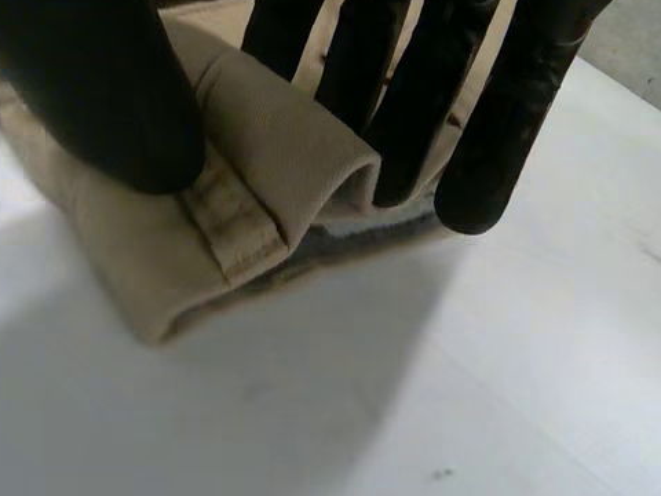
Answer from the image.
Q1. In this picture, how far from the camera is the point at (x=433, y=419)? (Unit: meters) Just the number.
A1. 0.134

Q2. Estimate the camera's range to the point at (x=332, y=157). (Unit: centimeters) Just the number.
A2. 10.1

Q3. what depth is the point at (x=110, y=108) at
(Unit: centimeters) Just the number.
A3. 7.2

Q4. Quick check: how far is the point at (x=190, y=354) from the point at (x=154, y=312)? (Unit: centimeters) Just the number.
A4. 1.5

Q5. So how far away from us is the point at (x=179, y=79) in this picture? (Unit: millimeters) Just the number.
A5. 79

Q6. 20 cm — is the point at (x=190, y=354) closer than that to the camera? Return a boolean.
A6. True

